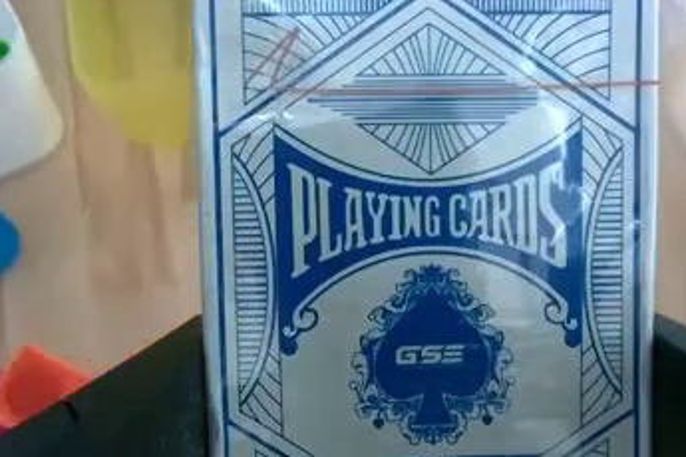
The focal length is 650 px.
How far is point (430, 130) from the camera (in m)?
0.09
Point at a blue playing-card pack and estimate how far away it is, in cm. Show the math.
Position in the image: (428, 76)
Opposite edges: (204, 267), (651, 259)
Span in pixels = sqrt((651 - 204)^2 + (267 - 259)^2) = 447 px
Actual span: about 6.2 cm
Distance from the camera = focal length * actual span / span in pixels = 650 * 6.2 / 447 = 9.0 cm
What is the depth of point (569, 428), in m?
0.09
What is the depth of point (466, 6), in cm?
8.7
